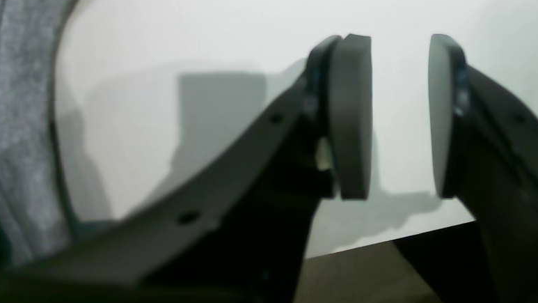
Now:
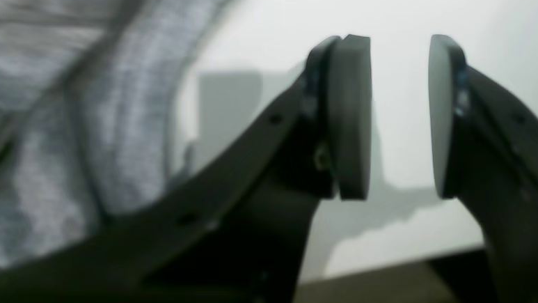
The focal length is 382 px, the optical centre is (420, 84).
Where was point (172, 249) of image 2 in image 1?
on the gripper
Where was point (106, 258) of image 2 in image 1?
on the gripper
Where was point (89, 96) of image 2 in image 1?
out of view
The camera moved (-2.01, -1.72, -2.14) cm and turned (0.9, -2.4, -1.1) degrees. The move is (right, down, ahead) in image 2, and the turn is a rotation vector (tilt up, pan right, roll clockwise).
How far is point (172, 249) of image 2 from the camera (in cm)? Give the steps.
In image 1: it moves with the camera, so can't triangulate
Depth ~ 5.0 cm
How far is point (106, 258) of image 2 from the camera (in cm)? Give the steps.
In image 1: it moves with the camera, so can't triangulate
Depth ~ 4.7 cm
